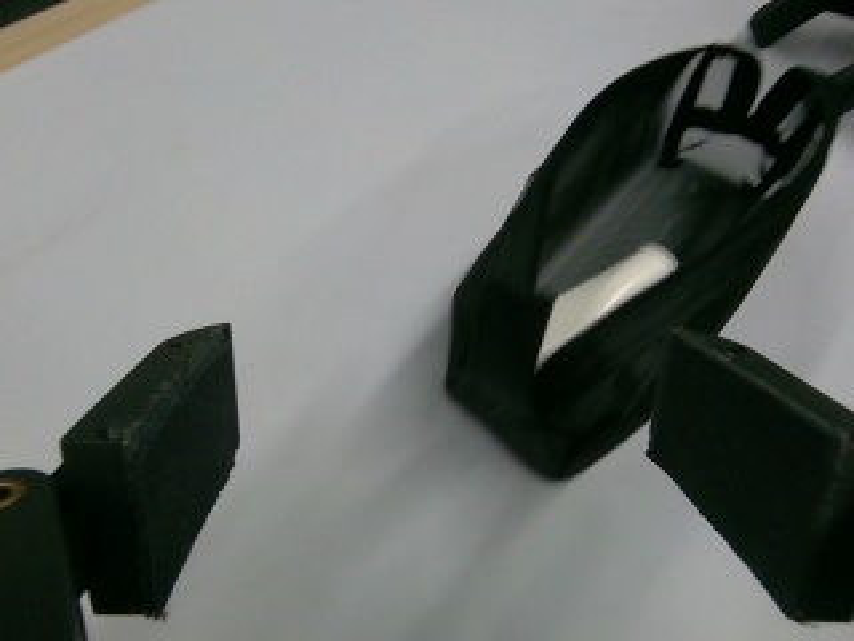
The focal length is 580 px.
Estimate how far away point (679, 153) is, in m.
0.30
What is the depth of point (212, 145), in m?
0.32
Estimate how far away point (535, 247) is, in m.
0.18
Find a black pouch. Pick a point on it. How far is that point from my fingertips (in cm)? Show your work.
Where the fingertips would meet: pixel (444, 359), depth ≈ 11.4 cm
Black pouch: pixel (633, 188), depth ≈ 29.7 cm
Forward = object depth - fingertip depth = 29.7 - 11.4 = 18.3 cm
Right of the fingertips ≈ 11.3 cm
Down from the fingertips ≈ -7.6 cm
Straight-line distance = √(forward² + right² + down²) = √(18.3² + 11.3² + (-7.6)²) = 22.8 cm
